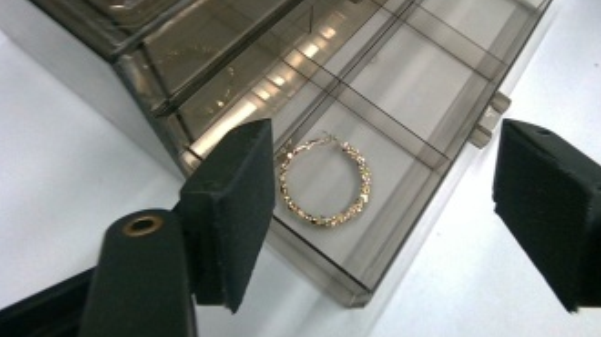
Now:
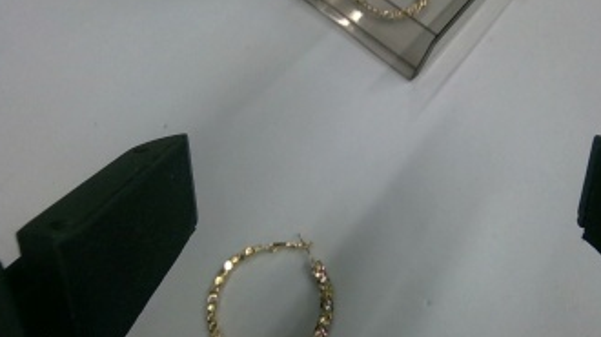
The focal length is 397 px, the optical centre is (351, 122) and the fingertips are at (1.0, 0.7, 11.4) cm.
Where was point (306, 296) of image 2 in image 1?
out of view
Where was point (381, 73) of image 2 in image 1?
[315, 300]
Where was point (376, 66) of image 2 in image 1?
[310, 292]
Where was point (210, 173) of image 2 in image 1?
out of view
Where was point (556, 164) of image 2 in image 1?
out of view
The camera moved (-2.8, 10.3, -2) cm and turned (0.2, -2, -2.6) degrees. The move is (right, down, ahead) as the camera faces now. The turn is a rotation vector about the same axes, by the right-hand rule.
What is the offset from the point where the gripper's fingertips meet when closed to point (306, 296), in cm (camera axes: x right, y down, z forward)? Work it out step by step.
Same point in image 1: out of view, so can't triangulate
Depth ≈ 14.7 cm
Right of the camera = (x − centre x) × depth / focal length = (306 − 351) × 14.7 / 397 = -1.7 cm
Down from the camera = (y − centre y) × depth / focal length = (296 − 122) × 14.7 / 397 = 6.4 cm
Offset = (right, down, depth) − fingertips = (-1.7, 6.4, 14.7) − (1.0, 0.7, 11.4) = (-2.7, 5.7, 3.3) cm
Is that point where the fingertips would close? no
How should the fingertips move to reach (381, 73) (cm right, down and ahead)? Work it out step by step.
Same point in image 1: (315, 300)
Lens distortion: small
With the camera's turn undone = (315, 300) rotated by (-0.2, 2, 2.6) degrees = (321, 300)
Shift in y = 300 − 73 = 227 px
Pixels from centre = 300 − 122 = 178 px
Depth = (focal length × move down − pixels from centre × move ahead) / shift = (397 × 10.3 − 178 × (-2)) / 227 = (4089.1 − (-356)) / 227 = 4445.1 / 227 = 19.6 cm
Right of the camera = (x − centre x) × depth / focal length = (381 − 351) × 19.6 / 397 = 1.5 cm
Down from the camera = (y − centre y) × depth / focal length = (73 − 122) × 19.6 / 397 = -2.4 cm
Offset = (right, down, depth) − fingertips = (1.5, -2.4, 19.6) − (1.0, 0.7, 11.4) = (0.5, -3.1, 8.2) cm
Is that point where the fingertips would close? no
